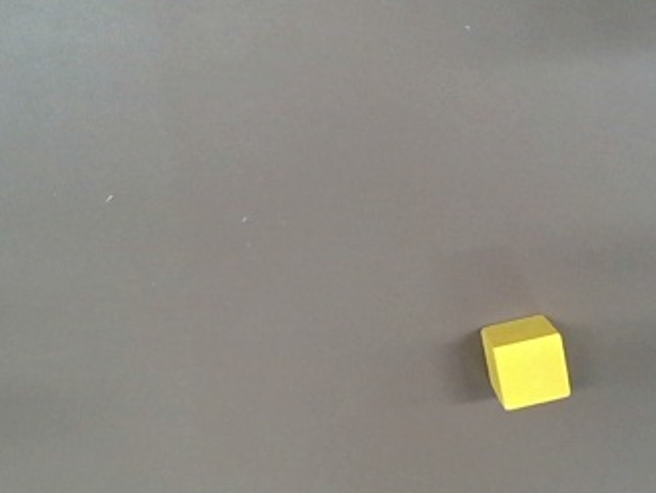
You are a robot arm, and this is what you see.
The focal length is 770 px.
Input: Estimate the distance between the camera and the surface at (617, 468).
Output: 608 mm
Input: I'd like the distance from the camera to the surface at (76, 378).
Output: 599 mm
Input: Is the surface at (252, 344) more distant from the camera than 260 mm?
Output: yes
Input: What's the depth to the surface at (517, 78)?
Output: 548 mm
Input: From where this photo was taken, how far away is the surface at (647, 478)?
Output: 610 mm
